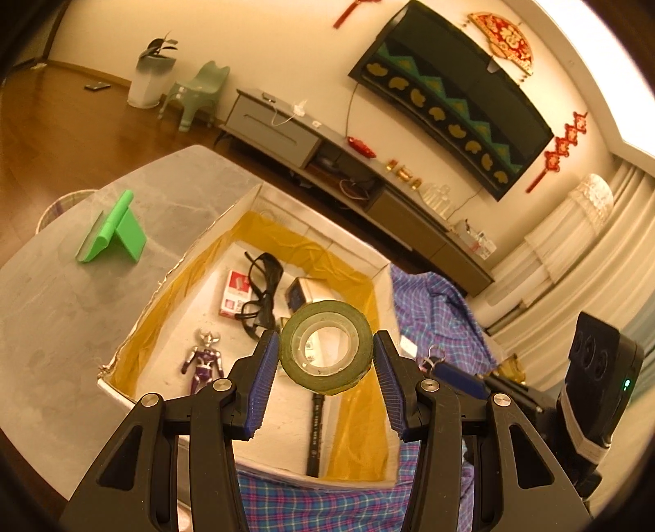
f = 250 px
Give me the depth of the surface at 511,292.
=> 162.8 centimetres
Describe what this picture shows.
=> A gripper holds a roll of tape above an open box containing glasses, a small figurine and other items, in a living room with a wall-mounted TV and red decorations.
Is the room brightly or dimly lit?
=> Brightly lit, with warm light
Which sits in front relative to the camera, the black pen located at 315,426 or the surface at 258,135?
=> The black pen located at 315,426
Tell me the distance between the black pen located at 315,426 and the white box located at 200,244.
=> 23.7 centimetres
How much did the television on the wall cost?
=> I can't tell its price from the photo.
